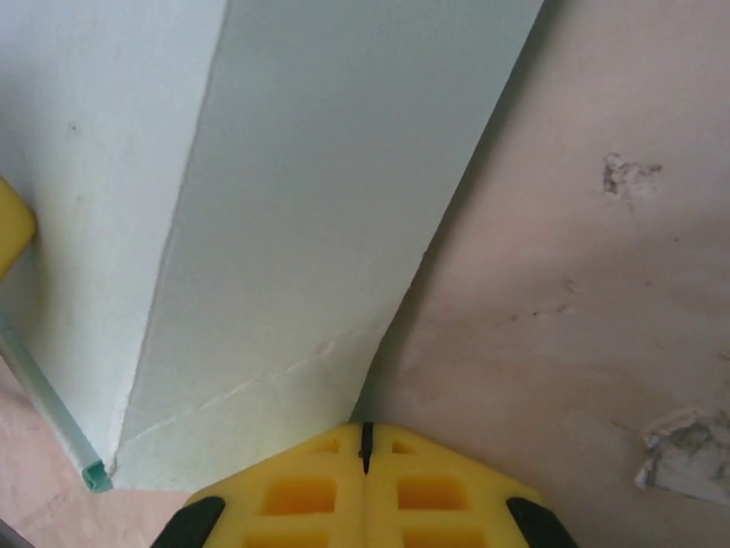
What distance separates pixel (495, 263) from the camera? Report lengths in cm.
It's roughly 7.8 cm from the lens.
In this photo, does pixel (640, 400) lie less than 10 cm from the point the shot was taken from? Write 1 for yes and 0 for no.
1
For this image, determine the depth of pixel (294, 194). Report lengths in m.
I'd estimate 0.062 m.
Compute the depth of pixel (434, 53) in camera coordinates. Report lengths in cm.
It's about 6.1 cm away.
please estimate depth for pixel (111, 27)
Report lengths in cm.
It's about 6.7 cm away.
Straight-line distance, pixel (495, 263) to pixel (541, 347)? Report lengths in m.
0.016 m
